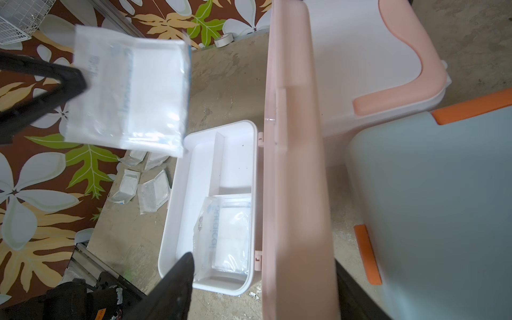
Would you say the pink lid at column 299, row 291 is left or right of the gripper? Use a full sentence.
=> To center on the pink lid at column 299, row 291, the arm must translate right.
